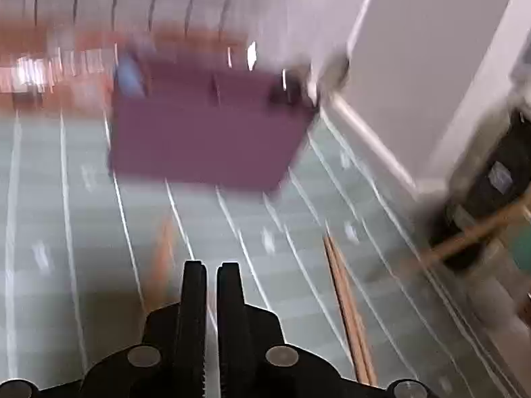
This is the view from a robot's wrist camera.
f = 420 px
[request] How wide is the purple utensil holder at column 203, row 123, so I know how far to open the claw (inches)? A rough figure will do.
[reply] 5 inches wide.
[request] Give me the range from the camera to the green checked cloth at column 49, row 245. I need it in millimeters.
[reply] It's about 314 millimeters away.
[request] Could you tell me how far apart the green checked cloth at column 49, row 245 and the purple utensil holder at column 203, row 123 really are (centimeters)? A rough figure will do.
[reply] Around 17 centimeters.
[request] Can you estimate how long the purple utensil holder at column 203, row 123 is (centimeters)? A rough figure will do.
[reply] I'd guess 18 centimeters.
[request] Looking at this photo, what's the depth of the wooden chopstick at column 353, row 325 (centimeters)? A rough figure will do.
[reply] 32 centimeters or so.
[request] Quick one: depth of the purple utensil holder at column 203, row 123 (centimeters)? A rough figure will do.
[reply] I'd say 36 centimeters.
